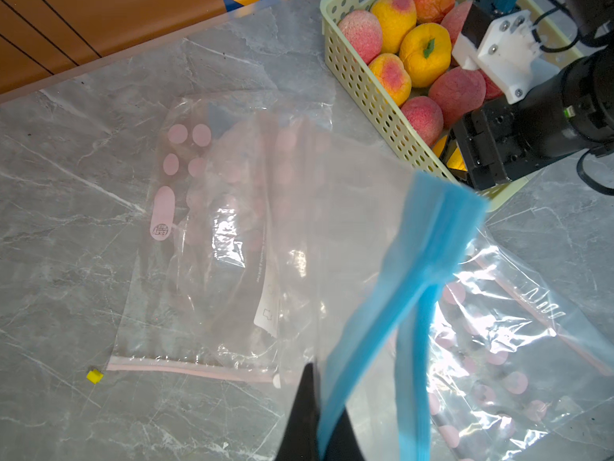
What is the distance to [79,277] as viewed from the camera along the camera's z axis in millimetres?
356

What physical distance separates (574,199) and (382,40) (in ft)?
1.101

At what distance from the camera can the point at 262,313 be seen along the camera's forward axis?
13.38 inches

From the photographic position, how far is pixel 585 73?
167 millimetres

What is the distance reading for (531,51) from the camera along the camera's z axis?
20.8 cm

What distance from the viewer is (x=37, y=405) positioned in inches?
13.38

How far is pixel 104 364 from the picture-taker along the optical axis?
34.2 cm

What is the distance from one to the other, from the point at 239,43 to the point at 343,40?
175 millimetres

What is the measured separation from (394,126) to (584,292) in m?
0.330

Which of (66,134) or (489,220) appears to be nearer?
(489,220)

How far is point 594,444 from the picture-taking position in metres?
0.313

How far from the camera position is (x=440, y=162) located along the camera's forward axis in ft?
0.935

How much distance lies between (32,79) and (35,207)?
0.617 ft

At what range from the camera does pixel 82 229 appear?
36.3cm

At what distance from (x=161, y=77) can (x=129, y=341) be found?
337 mm

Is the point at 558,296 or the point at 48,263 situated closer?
the point at 558,296

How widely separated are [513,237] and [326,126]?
293mm

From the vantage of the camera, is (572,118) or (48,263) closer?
(572,118)

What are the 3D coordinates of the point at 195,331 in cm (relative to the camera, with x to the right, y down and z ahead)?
(-14.0, 11.8, 34.3)

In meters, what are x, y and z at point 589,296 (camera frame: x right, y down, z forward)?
(0.378, 0.083, 0.334)

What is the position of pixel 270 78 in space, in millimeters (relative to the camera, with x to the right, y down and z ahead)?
(-51, -205, 381)
